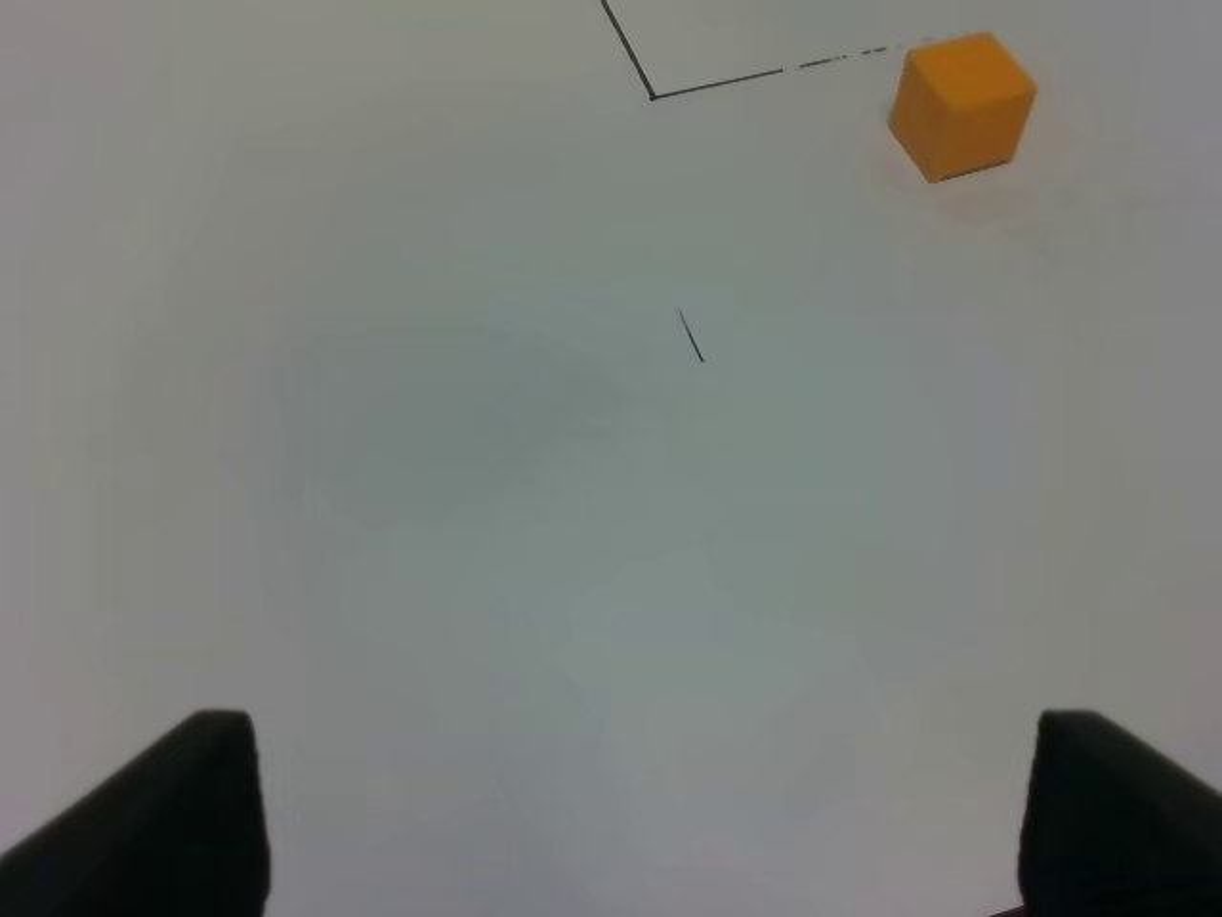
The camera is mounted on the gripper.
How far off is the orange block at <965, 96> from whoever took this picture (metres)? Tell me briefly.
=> The distance between the lens and the orange block at <965, 96> is 0.457 metres.
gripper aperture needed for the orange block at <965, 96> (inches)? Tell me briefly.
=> The orange block at <965, 96> is approximately 2.5 inches in width.
